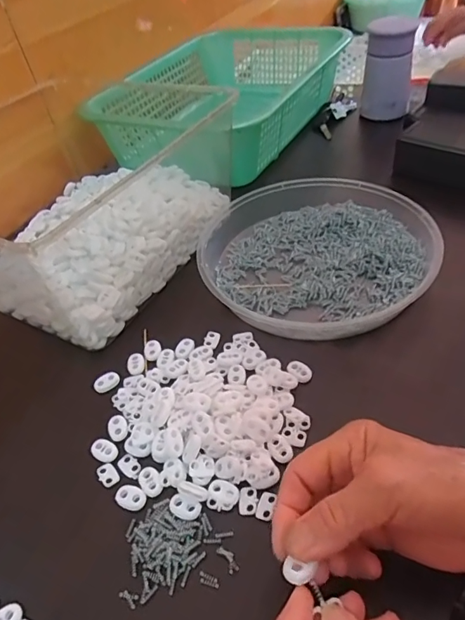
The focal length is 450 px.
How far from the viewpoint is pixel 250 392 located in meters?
0.36

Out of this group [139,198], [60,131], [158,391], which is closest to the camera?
[158,391]

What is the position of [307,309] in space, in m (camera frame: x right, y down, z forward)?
(0.073, -0.001, 0.434)

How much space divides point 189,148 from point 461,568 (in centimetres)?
49.7

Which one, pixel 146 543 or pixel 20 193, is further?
pixel 20 193

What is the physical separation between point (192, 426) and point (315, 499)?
0.392 ft

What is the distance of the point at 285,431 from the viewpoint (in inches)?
13.54

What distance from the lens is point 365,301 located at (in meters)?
0.43

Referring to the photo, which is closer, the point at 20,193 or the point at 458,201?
the point at 458,201

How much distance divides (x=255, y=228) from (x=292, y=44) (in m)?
0.46

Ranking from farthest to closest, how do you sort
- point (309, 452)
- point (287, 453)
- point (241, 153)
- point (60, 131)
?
point (60, 131)
point (241, 153)
point (287, 453)
point (309, 452)

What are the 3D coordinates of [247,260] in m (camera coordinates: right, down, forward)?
(0.017, -0.054, 0.493)

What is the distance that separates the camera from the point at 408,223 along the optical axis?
0.48 metres

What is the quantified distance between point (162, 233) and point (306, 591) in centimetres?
34.8

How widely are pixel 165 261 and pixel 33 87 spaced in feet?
1.10

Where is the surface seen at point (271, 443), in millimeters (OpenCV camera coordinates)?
(29, 99, 332)

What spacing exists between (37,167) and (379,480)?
0.64 m

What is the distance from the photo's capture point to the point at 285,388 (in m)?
0.37

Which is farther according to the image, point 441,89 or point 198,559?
point 441,89

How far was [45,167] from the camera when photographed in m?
0.66

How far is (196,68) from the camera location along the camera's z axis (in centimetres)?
84.5

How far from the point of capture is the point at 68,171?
0.69 metres

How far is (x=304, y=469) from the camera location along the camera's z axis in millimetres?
255
